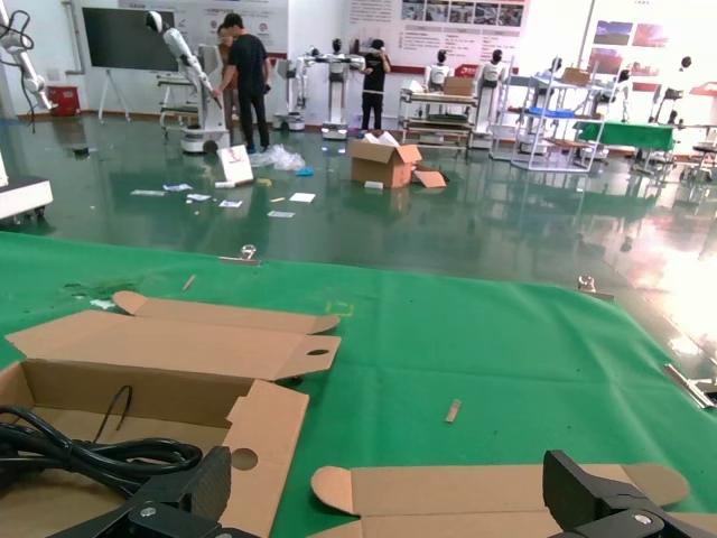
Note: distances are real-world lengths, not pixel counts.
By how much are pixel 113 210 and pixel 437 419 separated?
10.786ft

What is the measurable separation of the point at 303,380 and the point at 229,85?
184.28 inches

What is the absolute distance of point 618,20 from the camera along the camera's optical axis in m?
4.892

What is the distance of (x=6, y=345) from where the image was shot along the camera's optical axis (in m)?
0.497

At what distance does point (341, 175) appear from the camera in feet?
14.012

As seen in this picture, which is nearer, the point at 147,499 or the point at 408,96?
the point at 147,499

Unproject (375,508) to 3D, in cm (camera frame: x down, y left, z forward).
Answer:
(18.3, -1.2, 33.8)

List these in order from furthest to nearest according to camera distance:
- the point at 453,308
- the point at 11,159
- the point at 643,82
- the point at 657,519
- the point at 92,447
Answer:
the point at 643,82 > the point at 11,159 > the point at 453,308 > the point at 92,447 > the point at 657,519

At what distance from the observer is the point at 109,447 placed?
0.335 m

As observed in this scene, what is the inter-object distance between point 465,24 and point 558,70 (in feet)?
4.181

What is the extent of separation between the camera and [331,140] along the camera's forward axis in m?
5.614

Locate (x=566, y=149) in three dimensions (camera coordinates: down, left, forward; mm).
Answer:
(-1438, -2415, 5130)

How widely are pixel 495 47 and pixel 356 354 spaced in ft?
18.796

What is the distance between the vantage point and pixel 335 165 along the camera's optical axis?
459.3 cm

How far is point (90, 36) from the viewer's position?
5.341 meters

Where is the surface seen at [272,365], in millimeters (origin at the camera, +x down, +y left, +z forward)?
(94, 88, 438)

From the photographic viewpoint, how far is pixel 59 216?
2.916 meters

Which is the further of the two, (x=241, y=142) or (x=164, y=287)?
(x=241, y=142)

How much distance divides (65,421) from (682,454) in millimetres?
580

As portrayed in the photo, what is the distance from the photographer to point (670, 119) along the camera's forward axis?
15.808ft

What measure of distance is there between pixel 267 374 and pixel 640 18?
6.209 meters

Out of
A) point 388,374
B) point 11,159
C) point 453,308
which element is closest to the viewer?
point 388,374

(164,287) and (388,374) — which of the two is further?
(164,287)
